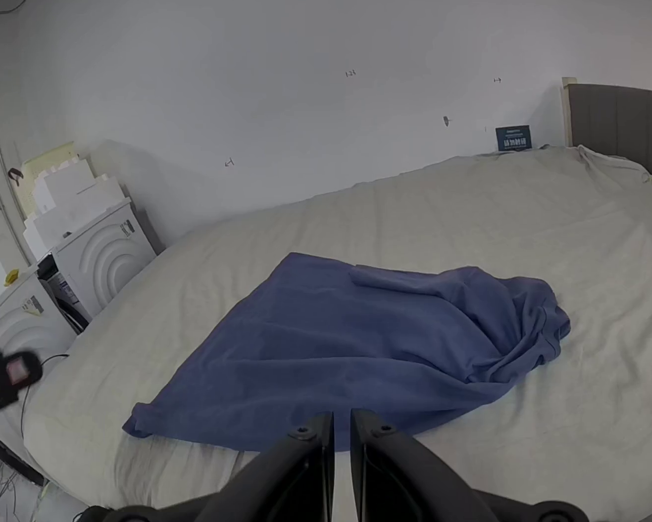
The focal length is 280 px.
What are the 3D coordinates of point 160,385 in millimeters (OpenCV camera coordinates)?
(-304, 214, 421)

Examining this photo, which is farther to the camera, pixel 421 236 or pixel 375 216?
pixel 375 216

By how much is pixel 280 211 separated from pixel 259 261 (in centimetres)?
42.4

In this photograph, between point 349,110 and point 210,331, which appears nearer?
point 210,331

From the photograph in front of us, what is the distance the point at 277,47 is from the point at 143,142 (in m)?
0.837

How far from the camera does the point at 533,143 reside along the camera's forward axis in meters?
0.995

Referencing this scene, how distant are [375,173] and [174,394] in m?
1.113

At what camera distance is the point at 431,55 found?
2.997ft

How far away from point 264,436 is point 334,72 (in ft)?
4.036

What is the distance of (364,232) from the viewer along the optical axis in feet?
2.204

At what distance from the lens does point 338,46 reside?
0.953 m

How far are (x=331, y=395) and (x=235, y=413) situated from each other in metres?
0.132

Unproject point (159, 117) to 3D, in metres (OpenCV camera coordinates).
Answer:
(-0.839, -0.739, 1.160)

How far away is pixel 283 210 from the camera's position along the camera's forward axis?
111.8cm

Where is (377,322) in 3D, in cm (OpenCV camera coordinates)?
(6.9, 8.2, 37.0)

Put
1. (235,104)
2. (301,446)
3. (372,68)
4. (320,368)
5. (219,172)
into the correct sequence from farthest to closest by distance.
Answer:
(219,172) → (235,104) → (372,68) → (320,368) → (301,446)

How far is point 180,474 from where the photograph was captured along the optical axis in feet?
0.857

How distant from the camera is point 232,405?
32.8 centimetres

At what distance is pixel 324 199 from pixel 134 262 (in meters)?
1.016

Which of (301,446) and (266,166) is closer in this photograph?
(301,446)

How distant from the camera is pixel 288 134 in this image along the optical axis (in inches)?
45.82

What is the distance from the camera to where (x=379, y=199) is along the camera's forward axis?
2.821 ft

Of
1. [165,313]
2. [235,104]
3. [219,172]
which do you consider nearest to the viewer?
[165,313]
